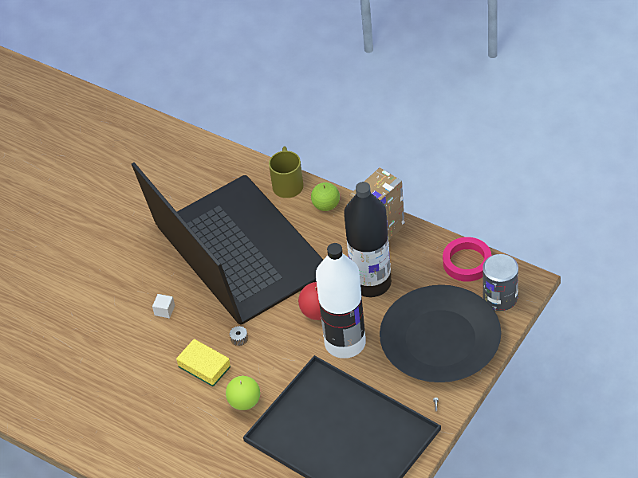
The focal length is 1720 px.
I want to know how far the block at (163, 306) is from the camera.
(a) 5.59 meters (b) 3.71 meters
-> b
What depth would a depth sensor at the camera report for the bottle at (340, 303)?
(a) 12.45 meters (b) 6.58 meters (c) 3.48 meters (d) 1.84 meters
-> c
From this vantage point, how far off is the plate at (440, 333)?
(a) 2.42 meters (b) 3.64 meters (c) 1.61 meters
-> b
